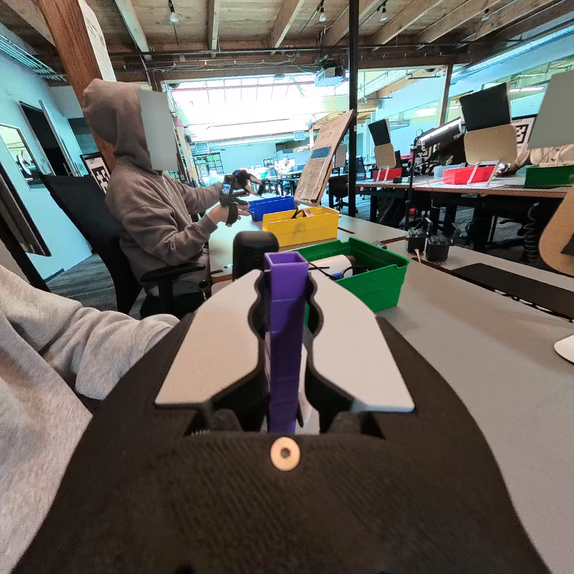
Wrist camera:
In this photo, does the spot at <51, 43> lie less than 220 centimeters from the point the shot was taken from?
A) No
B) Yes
A)
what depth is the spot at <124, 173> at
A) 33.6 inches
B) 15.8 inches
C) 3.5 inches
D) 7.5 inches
A)
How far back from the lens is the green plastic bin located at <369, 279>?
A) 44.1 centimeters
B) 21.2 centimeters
A)
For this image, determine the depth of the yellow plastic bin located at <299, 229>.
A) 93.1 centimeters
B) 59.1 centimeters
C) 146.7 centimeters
A)
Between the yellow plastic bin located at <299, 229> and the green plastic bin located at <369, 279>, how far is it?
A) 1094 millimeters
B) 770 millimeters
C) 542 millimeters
C)
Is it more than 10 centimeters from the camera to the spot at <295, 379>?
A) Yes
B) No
A)
